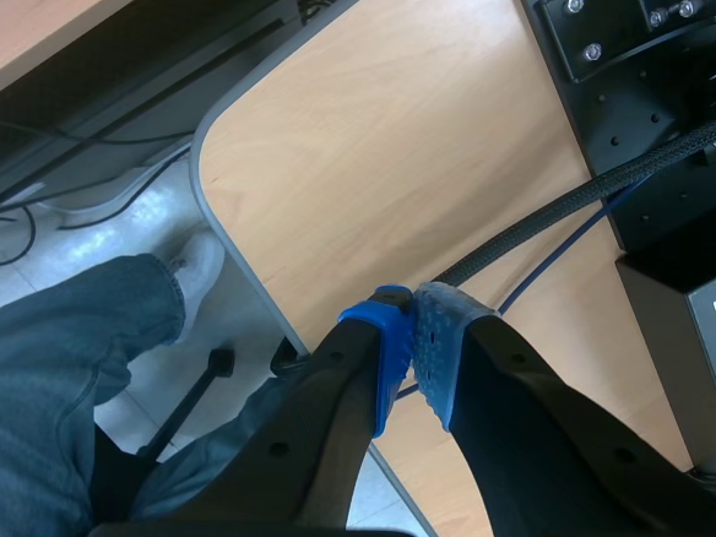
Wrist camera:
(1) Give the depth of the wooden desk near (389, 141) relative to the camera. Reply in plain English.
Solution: That's 31.6 centimeters.
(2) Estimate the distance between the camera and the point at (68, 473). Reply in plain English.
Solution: 63.8 centimeters from the camera.
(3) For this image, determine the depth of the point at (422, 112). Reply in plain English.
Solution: 31.2 centimeters or so.
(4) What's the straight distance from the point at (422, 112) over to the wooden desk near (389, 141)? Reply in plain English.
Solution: ~2.8 centimeters
